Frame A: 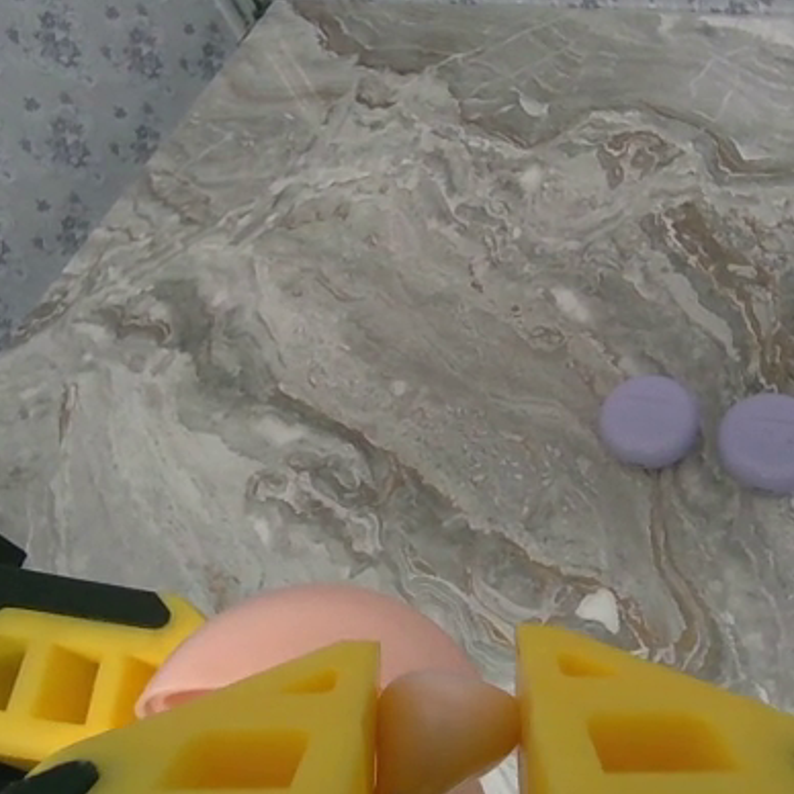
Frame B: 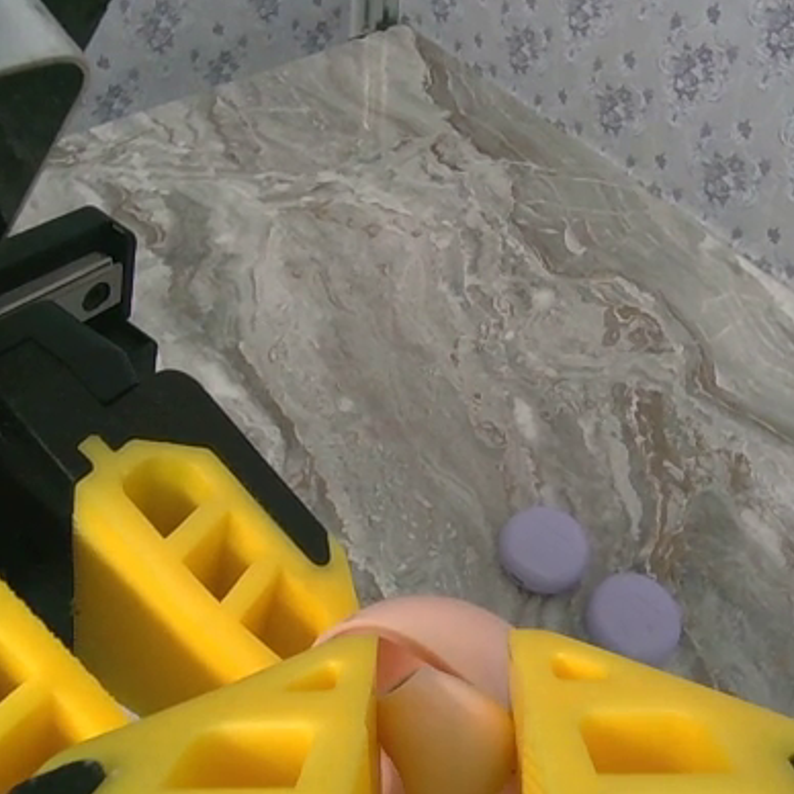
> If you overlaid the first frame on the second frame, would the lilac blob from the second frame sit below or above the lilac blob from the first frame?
Below.
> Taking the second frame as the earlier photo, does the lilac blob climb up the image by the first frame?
Yes.
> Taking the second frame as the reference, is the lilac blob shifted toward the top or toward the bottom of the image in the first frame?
Toward the top.
